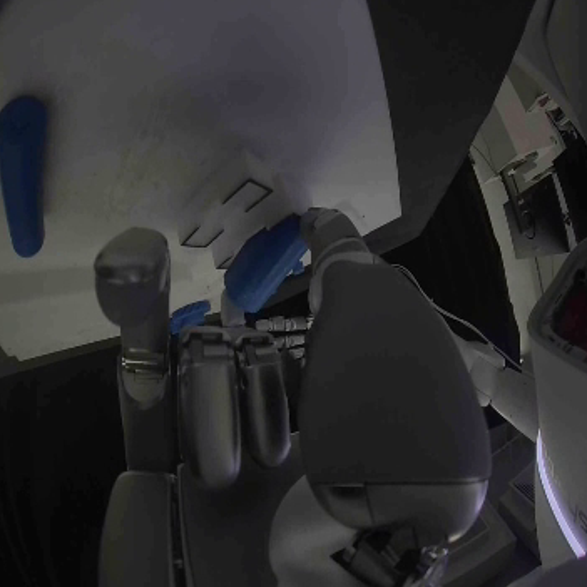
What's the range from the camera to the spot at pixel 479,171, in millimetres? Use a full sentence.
The spot at pixel 479,171 sits 1074 mm from the camera.

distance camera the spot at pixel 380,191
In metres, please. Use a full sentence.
Along the camera's viewing axis, the spot at pixel 380,191 is 0.195 m out.

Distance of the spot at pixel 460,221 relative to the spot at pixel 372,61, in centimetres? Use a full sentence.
The direct distance between the spot at pixel 372,61 and the spot at pixel 460,221 works out to 134.7 cm.

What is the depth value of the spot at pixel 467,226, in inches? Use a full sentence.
The spot at pixel 467,226 has a depth from the camera of 40.2 in.

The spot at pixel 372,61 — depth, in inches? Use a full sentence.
The spot at pixel 372,61 lies at roughly 2.7 in from the camera.

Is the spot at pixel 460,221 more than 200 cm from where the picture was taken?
No

